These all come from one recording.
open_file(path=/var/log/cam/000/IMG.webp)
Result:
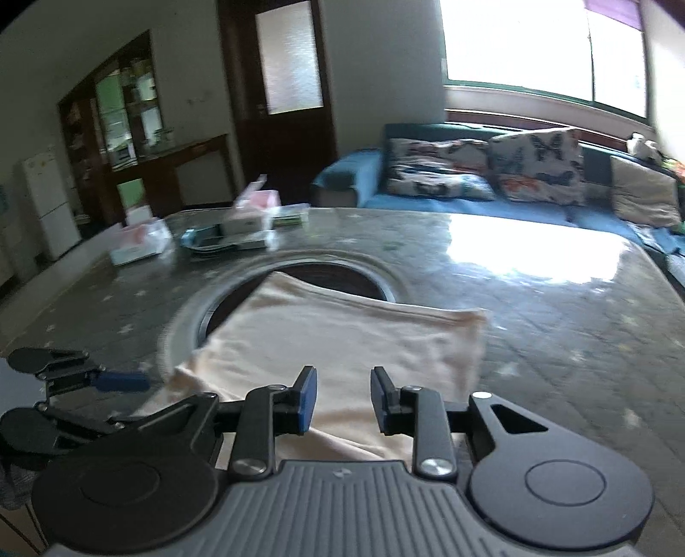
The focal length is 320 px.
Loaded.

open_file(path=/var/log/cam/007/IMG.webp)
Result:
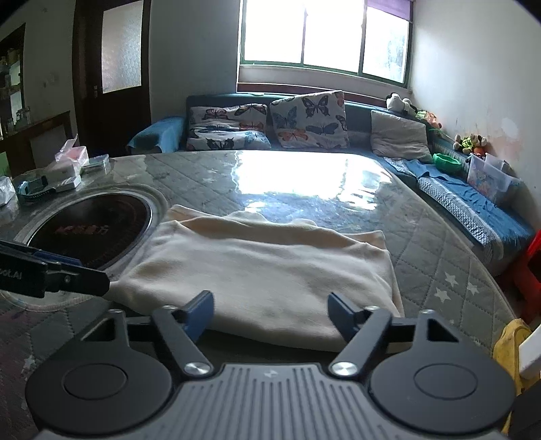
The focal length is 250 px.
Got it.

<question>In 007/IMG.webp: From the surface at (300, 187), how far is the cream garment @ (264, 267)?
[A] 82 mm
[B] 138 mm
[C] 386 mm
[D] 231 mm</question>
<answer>[D] 231 mm</answer>
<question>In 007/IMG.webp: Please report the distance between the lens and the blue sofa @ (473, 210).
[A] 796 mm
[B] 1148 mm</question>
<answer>[B] 1148 mm</answer>
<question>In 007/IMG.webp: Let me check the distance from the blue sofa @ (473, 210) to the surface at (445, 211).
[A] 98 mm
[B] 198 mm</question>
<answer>[B] 198 mm</answer>
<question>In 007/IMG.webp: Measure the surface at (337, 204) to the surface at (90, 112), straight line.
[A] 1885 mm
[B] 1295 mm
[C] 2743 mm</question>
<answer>[C] 2743 mm</answer>
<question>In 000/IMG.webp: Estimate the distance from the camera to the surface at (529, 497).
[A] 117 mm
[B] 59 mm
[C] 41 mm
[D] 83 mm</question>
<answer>[C] 41 mm</answer>
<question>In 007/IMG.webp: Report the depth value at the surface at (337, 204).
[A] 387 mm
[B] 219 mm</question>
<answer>[A] 387 mm</answer>
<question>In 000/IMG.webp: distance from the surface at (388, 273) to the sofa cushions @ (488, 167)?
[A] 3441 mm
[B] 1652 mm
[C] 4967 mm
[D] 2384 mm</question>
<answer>[B] 1652 mm</answer>
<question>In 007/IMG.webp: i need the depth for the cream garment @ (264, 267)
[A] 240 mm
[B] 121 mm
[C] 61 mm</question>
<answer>[A] 240 mm</answer>
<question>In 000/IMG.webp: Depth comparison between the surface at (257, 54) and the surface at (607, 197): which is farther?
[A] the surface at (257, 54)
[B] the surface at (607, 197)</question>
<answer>[A] the surface at (257, 54)</answer>
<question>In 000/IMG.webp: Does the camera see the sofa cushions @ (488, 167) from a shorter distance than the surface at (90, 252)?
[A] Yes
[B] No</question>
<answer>[A] Yes</answer>
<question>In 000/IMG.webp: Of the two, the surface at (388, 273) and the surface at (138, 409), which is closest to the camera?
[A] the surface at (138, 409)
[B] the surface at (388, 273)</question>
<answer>[A] the surface at (138, 409)</answer>
